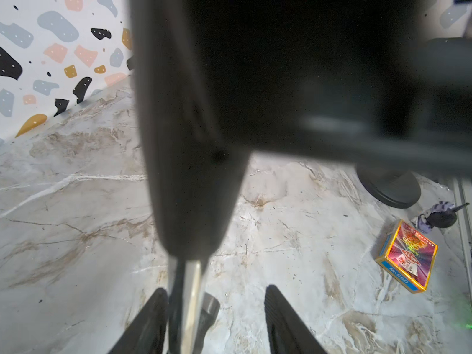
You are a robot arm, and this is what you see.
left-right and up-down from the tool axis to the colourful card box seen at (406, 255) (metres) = 0.286 right, then 0.135 down
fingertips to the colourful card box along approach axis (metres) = 0.157
